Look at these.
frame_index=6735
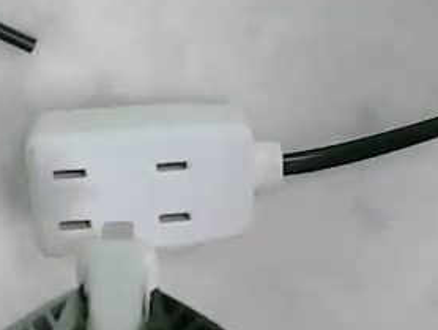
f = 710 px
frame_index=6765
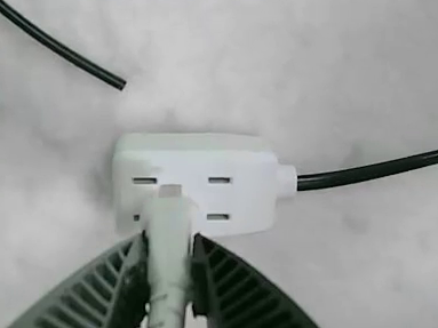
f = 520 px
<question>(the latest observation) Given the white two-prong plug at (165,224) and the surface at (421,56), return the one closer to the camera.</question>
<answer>The white two-prong plug at (165,224)</answer>
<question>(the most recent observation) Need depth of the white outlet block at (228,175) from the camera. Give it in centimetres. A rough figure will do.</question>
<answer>16 centimeters</answer>
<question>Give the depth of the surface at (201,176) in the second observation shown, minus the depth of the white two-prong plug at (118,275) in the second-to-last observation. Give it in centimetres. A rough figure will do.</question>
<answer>4 centimeters</answer>
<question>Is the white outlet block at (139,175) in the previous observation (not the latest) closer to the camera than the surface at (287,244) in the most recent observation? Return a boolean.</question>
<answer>True</answer>
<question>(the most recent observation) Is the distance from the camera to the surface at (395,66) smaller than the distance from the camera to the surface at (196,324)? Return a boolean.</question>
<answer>True</answer>
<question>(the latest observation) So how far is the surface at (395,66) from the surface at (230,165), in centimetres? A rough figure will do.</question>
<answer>6 centimeters</answer>
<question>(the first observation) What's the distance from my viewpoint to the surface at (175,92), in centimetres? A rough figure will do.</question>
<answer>17 centimeters</answer>
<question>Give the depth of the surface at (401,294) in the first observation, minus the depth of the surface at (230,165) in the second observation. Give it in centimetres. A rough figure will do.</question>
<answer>3 centimeters</answer>
